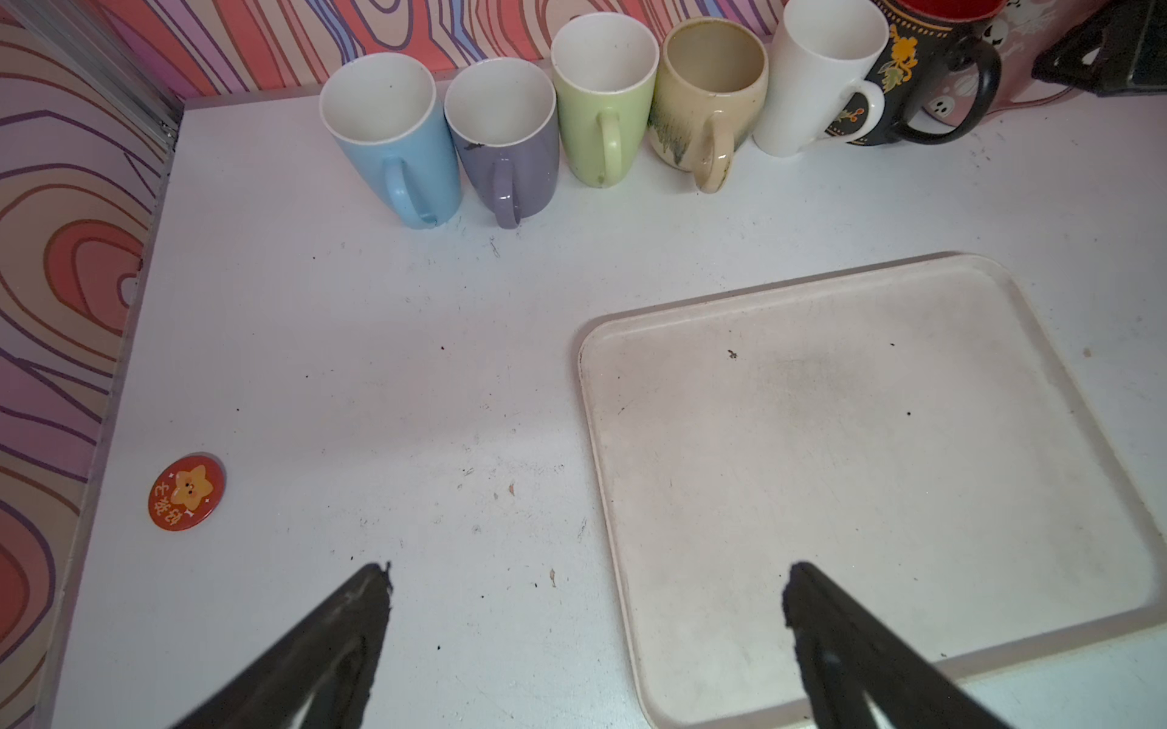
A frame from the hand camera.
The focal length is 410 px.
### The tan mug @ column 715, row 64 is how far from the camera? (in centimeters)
I'd estimate 35.8 centimeters.

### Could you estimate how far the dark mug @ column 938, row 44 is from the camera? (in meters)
I'd estimate 0.320 meters.

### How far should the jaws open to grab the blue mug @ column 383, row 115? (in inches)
Roughly 2.9 inches.

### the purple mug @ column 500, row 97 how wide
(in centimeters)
It's about 7.8 centimeters across.

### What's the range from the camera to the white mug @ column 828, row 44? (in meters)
The white mug @ column 828, row 44 sits about 0.345 meters away.

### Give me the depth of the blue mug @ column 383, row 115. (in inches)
The camera is 12.9 inches from the blue mug @ column 383, row 115.

